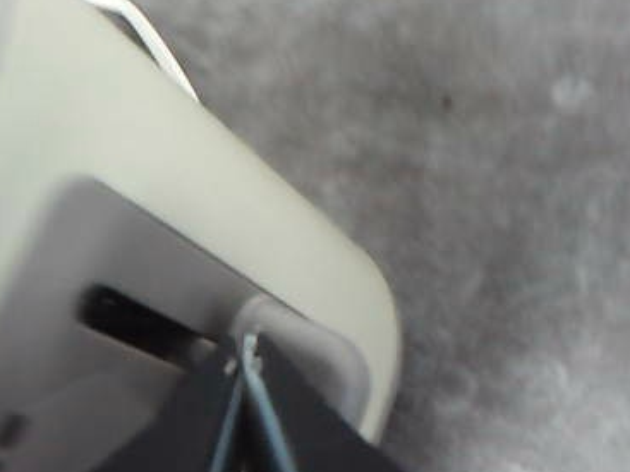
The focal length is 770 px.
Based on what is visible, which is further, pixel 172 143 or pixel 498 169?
pixel 498 169

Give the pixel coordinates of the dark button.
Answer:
(134, 318)

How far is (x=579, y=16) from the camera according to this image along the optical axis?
26.3 centimetres

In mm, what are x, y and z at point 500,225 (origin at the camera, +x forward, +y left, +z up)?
(245, -57, 3)

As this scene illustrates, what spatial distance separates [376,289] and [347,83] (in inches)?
4.36

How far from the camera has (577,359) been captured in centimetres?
22.0

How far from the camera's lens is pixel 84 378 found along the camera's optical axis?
12.2 centimetres

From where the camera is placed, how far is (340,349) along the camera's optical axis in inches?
7.09

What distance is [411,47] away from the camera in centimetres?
29.0

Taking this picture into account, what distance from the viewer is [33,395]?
0.374ft

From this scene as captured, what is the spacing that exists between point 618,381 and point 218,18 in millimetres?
229

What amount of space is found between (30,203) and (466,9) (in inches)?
8.50

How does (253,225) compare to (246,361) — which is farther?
(253,225)

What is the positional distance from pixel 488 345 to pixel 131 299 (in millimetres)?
133

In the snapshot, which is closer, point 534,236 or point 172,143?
point 172,143

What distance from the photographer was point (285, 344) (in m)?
0.161

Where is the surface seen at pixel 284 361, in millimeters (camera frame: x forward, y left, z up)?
(119, 5, -19)

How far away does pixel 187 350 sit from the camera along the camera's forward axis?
0.142 meters
